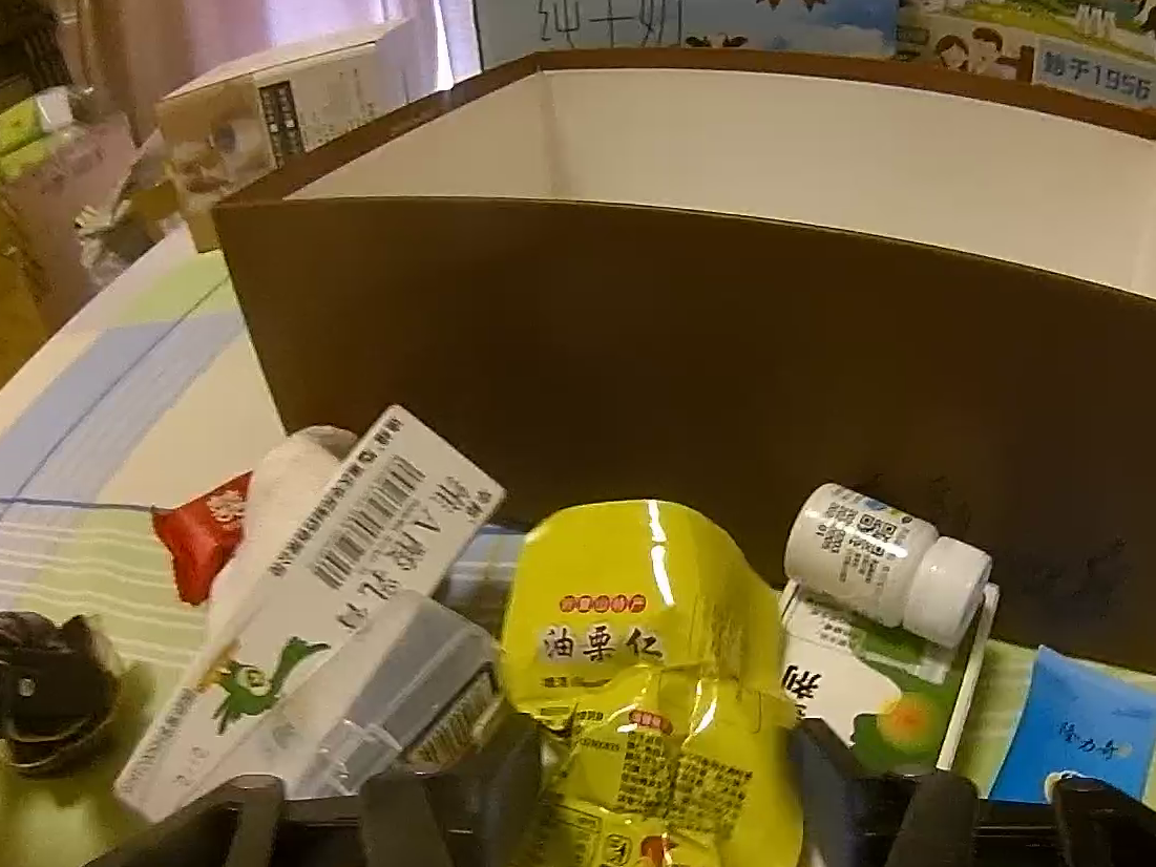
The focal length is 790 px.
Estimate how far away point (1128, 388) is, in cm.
15.4
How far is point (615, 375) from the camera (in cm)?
20.6
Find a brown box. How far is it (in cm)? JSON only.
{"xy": [718, 283], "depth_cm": 17.6}
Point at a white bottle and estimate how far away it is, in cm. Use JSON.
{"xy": [864, 553], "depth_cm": 18.0}
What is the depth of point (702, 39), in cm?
42.0
